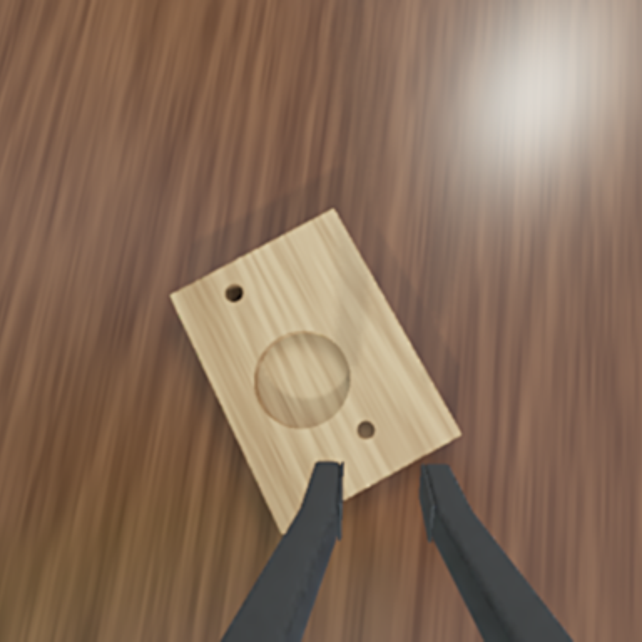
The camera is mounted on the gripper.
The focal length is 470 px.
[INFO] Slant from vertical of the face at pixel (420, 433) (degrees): 90
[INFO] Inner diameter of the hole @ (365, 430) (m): 0.007
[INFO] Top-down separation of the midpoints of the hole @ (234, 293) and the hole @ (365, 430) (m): 0.070
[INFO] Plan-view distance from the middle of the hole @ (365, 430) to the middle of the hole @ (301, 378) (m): 0.029
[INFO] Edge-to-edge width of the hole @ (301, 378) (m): 0.035
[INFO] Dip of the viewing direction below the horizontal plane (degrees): 77
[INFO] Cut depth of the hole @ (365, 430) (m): 0.005
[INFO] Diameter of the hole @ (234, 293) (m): 0.007
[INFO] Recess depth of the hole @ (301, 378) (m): 0.006
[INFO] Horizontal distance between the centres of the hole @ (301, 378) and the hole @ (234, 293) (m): 0.041
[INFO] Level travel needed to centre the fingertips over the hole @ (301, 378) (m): 0.042
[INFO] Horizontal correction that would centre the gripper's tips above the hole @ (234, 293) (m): 0.083
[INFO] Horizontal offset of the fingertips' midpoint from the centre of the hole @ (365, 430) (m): 0.014
